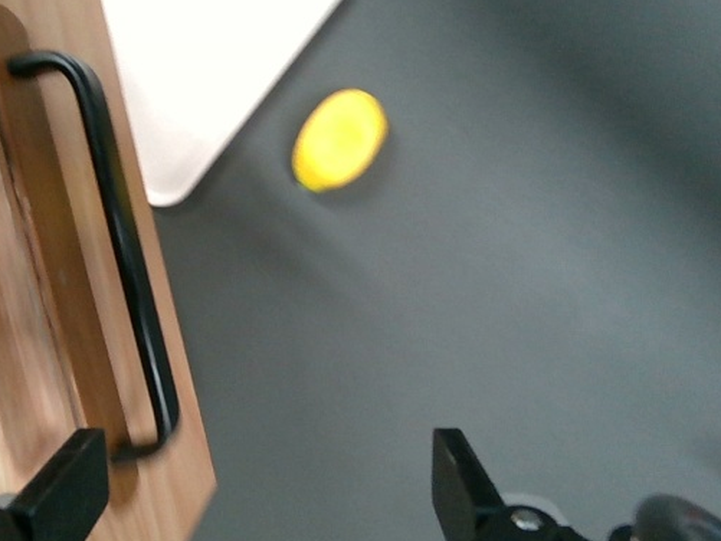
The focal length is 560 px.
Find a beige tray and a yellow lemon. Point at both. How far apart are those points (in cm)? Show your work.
Beige tray: pixel (192, 17), depth ≈ 45.4 cm
Yellow lemon: pixel (338, 140), depth ≈ 41.7 cm
Offset in the image plane ≈ 16.0 cm
Depth offset = 45.4 − 41.7 = 3.7 cm
Straight-line distance = √(offset in the image plane² + depth offset²) = √(16.0² + 3.7²) = 16.4 cm
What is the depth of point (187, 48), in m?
0.459
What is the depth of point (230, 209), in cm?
48.0
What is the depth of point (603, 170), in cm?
43.0
